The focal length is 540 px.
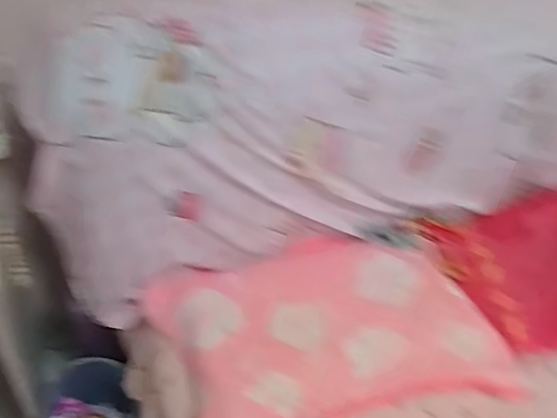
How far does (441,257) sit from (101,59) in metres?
0.833

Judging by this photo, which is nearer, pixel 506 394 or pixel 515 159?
pixel 506 394

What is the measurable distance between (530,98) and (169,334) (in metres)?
0.927

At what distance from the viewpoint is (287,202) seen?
117.0 centimetres

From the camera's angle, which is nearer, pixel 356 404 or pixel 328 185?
pixel 356 404

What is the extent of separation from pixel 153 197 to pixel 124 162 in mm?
102

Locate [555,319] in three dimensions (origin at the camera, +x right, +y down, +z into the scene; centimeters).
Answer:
(60.4, 25.2, 128.4)

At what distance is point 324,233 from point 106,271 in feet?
1.651

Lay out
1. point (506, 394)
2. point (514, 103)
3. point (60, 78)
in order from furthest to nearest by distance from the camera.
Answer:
point (514, 103) → point (506, 394) → point (60, 78)

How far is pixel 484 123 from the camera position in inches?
50.30

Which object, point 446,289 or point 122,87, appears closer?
point 122,87

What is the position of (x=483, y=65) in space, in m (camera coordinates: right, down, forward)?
(0.411, -0.290, 1.220)

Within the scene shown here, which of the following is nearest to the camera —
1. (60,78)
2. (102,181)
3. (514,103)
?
(60,78)

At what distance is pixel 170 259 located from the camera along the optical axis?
113.5 centimetres

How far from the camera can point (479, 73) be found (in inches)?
48.16

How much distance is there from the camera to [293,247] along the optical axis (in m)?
1.248

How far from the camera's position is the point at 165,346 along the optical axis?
107.9 cm

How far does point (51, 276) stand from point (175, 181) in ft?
1.822

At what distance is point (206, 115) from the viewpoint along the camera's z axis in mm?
994

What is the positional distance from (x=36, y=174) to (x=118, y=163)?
0.489ft

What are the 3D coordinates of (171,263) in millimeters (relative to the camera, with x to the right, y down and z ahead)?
(-236, 119, 1141)

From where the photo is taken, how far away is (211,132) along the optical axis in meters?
1.012

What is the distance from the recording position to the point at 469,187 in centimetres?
133.9
